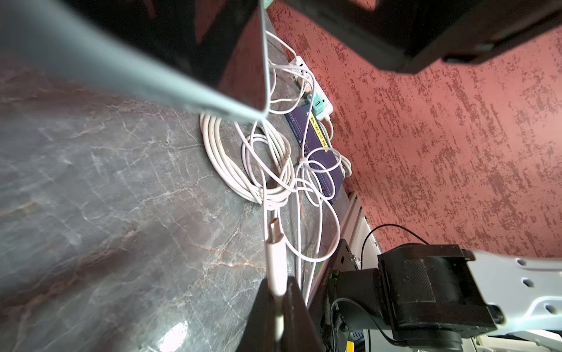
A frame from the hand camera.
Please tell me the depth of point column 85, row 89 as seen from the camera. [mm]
Roughly 125 mm.
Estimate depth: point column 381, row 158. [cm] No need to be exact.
It's 49 cm away.
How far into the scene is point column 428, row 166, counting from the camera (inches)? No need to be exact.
Maybe 18 in.
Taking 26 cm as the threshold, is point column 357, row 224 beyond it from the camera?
yes
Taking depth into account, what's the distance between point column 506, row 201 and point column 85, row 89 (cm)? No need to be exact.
About 66 cm.
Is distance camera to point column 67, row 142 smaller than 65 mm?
no
